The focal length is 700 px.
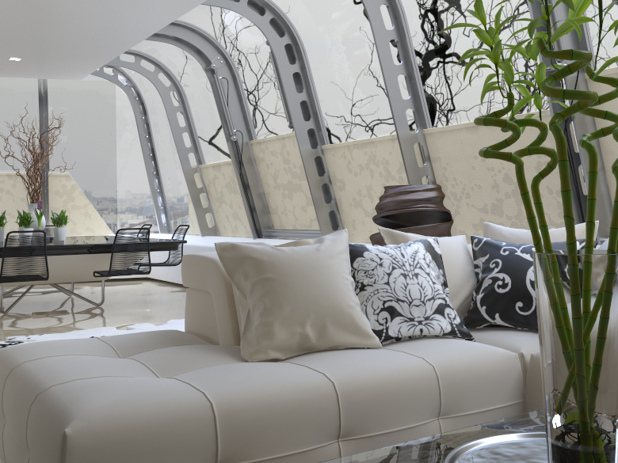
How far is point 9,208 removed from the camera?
1077 centimetres

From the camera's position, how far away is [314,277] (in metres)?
2.85

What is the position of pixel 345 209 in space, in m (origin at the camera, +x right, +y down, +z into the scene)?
(0.37, -0.23, 7.30)

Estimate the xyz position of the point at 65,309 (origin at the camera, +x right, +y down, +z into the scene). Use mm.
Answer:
(-2707, 870, 7769)

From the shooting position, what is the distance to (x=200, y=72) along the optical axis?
9.00m

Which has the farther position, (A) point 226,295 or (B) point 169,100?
(B) point 169,100

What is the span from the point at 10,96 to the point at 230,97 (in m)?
4.06

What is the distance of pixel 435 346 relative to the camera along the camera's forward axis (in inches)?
114

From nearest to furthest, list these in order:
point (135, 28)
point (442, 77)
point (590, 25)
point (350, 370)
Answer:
1. point (350, 370)
2. point (590, 25)
3. point (442, 77)
4. point (135, 28)

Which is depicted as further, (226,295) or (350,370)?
(226,295)

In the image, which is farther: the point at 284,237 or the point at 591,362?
the point at 284,237

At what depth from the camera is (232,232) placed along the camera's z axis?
9.67 m

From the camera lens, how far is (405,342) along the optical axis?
118 inches

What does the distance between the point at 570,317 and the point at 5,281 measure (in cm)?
588

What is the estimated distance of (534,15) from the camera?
4.49m

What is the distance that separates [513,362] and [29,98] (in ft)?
30.9

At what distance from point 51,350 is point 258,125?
5736 mm

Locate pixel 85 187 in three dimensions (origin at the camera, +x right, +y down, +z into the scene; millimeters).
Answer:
(-3575, -696, 11113)

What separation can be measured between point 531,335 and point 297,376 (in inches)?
48.6

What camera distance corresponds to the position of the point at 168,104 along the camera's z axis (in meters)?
9.62

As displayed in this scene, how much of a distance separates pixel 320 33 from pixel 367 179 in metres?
1.49

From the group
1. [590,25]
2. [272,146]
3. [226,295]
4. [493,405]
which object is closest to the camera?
[493,405]

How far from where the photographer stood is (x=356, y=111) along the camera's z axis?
22.1 ft
